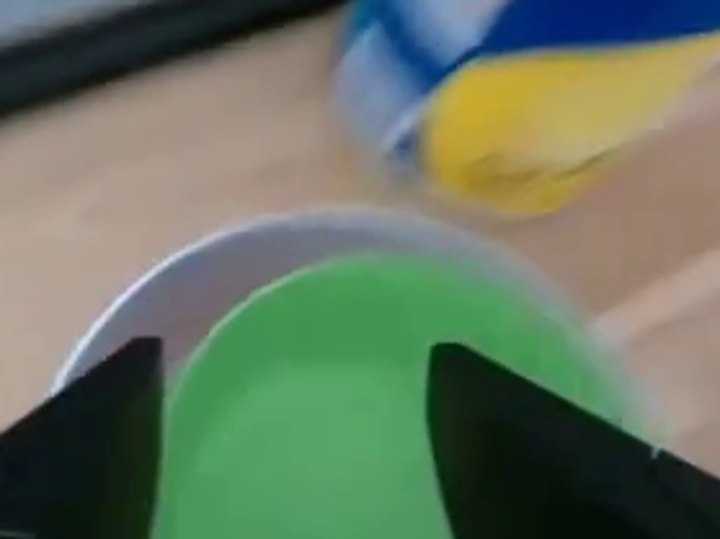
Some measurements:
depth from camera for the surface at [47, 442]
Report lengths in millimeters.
71 millimeters

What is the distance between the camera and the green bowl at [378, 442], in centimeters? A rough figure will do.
19 centimeters

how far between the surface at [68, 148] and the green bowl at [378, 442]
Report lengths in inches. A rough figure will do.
5 inches

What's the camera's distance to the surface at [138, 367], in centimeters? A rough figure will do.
9 centimeters

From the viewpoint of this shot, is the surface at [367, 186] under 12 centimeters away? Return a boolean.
false

